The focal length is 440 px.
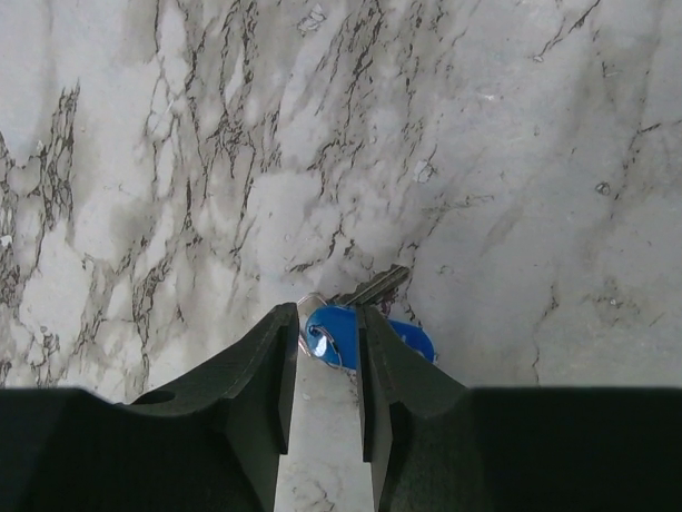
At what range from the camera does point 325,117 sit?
16.1 centimetres

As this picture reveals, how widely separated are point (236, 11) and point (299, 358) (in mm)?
138

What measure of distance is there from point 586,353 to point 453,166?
2.97 inches

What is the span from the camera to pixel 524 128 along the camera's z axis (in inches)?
5.47

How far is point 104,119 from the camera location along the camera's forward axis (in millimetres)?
196

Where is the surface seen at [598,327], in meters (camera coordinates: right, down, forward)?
(0.083, 0.023, 0.138)

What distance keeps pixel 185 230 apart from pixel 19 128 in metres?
0.108

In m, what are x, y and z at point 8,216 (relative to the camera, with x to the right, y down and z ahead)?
(-0.171, -0.020, 0.224)

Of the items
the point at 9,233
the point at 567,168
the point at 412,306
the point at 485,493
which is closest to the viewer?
the point at 485,493

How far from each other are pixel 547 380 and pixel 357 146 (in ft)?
0.341

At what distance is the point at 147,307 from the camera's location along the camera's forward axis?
7.83 inches

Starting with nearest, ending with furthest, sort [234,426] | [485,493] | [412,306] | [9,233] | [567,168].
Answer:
[485,493], [234,426], [567,168], [412,306], [9,233]

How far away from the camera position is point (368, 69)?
0.154 meters

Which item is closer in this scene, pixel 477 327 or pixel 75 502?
pixel 75 502

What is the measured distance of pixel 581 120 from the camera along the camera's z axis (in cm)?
13.3

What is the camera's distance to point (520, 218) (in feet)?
0.466

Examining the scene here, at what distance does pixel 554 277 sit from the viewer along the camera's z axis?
140 mm

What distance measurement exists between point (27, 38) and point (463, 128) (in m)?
0.207

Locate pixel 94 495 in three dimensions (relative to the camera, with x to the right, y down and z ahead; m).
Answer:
(-0.023, 0.023, 0.041)

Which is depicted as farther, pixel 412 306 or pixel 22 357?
pixel 22 357

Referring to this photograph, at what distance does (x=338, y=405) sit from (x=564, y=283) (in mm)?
95

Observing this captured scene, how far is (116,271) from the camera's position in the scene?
0.203 metres
